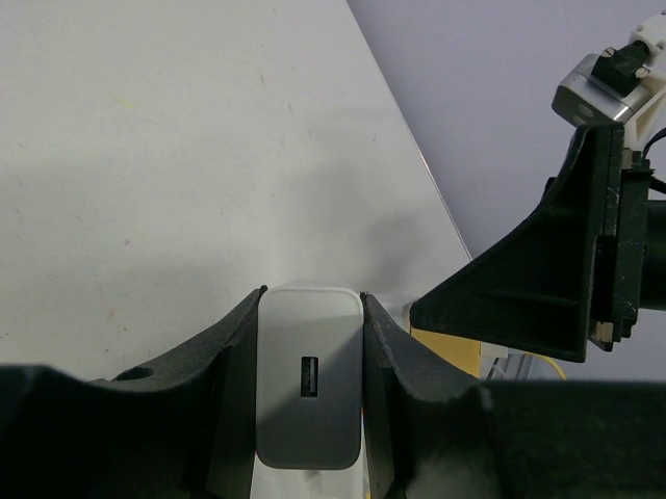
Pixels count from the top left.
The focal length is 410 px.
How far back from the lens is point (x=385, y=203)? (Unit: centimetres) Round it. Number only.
48
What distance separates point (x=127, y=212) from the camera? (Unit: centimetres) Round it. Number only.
23
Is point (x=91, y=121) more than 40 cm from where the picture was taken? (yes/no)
no
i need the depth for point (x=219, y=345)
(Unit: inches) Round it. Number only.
4
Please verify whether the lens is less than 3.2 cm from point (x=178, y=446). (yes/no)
no
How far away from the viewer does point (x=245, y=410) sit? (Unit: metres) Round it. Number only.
0.10
